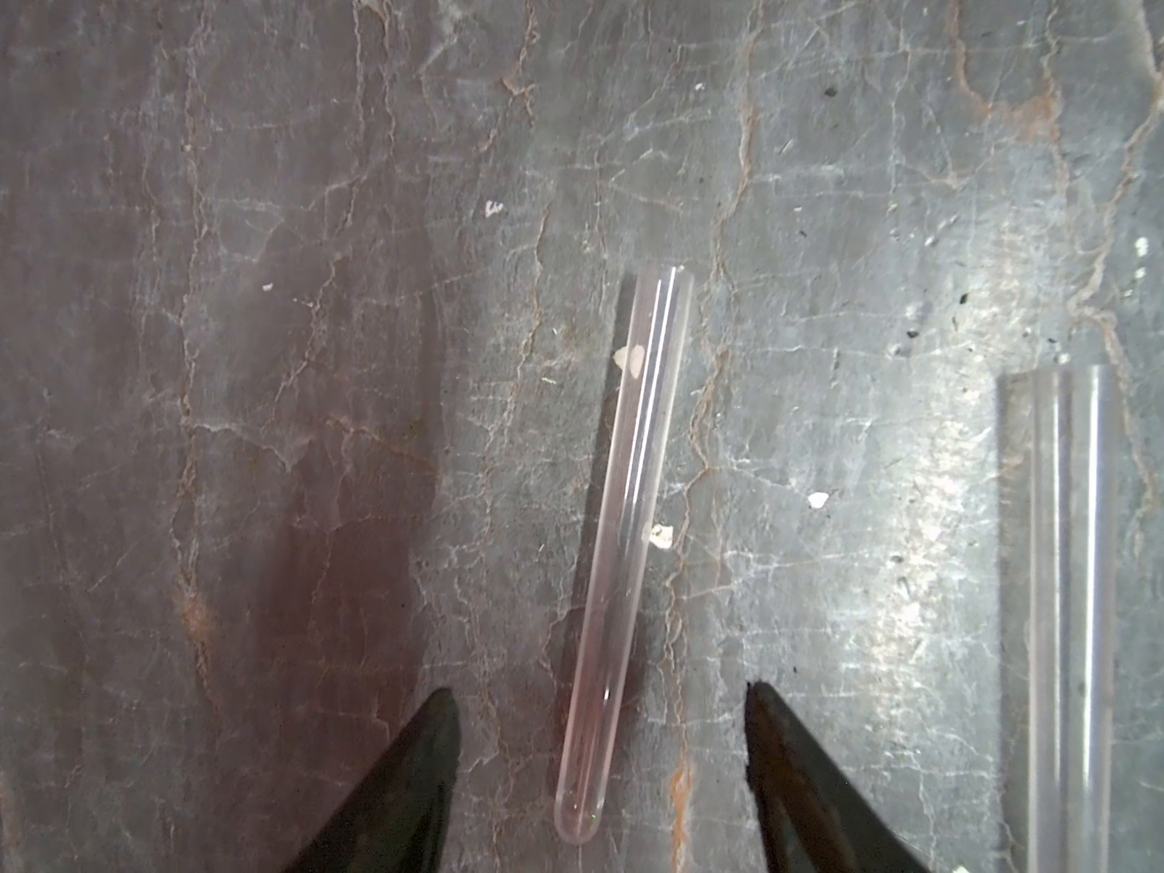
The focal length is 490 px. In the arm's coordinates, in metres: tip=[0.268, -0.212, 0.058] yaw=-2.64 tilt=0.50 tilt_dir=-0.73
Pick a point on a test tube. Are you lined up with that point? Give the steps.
Test tube: at (1075, 395)
Spot straight below the gripper: (635, 618)
Error right in the picture ≈ 0.112 m
Error up in the picture ≈ 0.058 m
Picture right, in the arm's axes = (cos(yaw), sin(yaw)) = (cos(-2.64), sin(-2.64)) = (-0.877, -0.481)
Picture up, in the arm's axes = (-sin(yaw), cos(yaw)) = (0.481, -0.877)
Move = error right × picture right + error up × picture up = 0.112 × (-0.877, -0.481) + 0.058 × (0.481, -0.877) = (-0.070, -0.105) m
Goal = tip + move = (0.268, -0.212) + (-0.070, -0.105) = (0.198, -0.317) m
Distance to move = √((-0.070)² + (-0.105)²) = 0.126 m
Lined up (within 0.02 m)? 0.126 ≥ 0.02, so no
